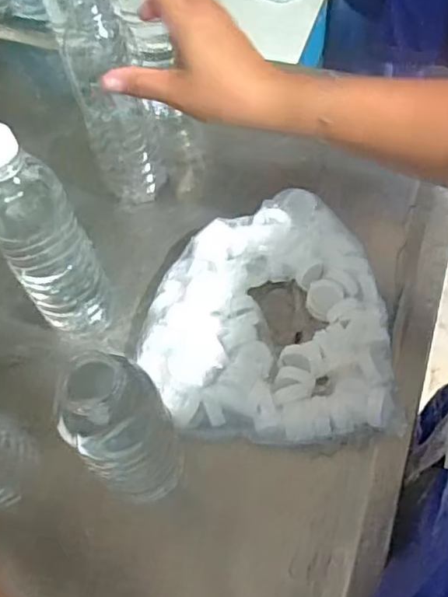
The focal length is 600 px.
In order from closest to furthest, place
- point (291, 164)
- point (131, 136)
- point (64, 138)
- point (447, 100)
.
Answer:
1. point (447, 100)
2. point (131, 136)
3. point (291, 164)
4. point (64, 138)

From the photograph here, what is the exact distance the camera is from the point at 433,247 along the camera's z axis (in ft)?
1.782

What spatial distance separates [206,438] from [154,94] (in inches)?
10.38

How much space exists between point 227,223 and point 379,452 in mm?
235

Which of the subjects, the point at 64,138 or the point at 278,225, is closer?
the point at 278,225

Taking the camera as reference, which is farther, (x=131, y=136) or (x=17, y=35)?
(x=17, y=35)

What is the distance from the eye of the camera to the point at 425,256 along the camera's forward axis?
21.42 inches

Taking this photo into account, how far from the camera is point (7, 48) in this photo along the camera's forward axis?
30.04 inches

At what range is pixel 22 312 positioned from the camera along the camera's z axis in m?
0.542

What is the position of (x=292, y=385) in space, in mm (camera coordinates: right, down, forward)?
(54, 68, 469)

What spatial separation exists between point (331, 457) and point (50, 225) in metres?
0.276

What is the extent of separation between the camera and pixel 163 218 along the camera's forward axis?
0.600m

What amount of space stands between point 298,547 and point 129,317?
241mm

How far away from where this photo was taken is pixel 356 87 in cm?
40.1

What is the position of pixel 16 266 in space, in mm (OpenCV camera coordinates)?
(-149, -23, 439)

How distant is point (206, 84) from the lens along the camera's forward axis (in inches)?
15.93

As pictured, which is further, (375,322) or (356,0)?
(356,0)

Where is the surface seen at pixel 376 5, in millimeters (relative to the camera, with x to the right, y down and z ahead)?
(184, -355, 726)

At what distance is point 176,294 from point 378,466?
8.46 inches

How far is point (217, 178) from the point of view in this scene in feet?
1.967

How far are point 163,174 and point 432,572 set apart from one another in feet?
1.409

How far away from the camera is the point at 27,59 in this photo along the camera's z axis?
2.548 feet

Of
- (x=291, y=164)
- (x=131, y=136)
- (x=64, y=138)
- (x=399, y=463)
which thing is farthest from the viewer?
(x=64, y=138)
